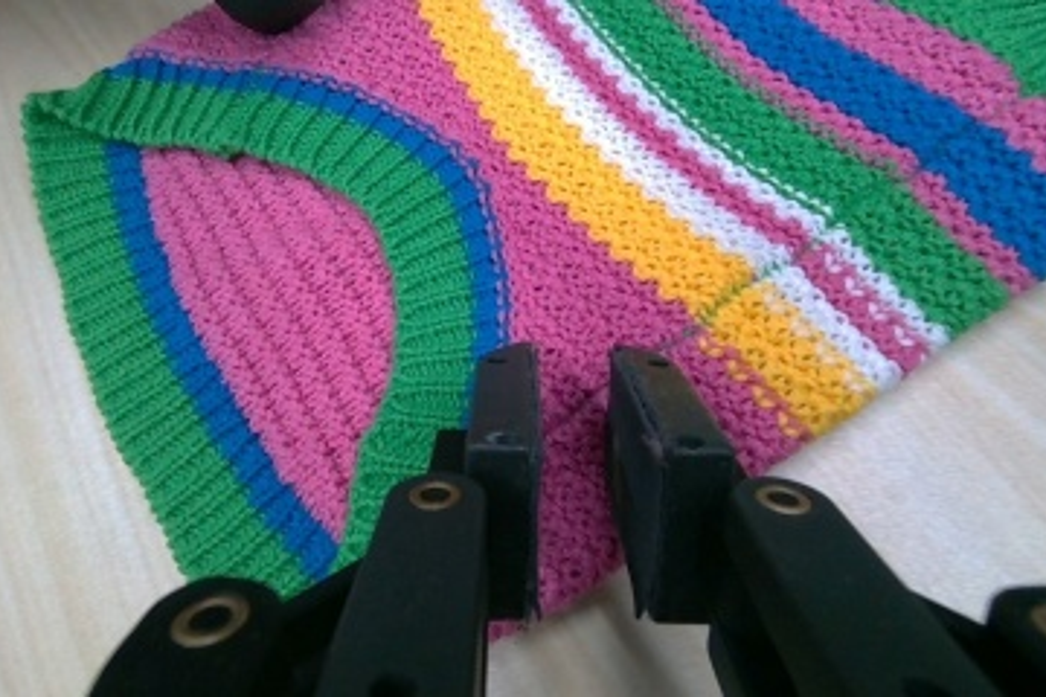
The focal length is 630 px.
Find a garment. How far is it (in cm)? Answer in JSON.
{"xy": [753, 187], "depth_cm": 10.1}
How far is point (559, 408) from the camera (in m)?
0.095
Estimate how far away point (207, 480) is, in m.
0.101
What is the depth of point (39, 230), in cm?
14.6
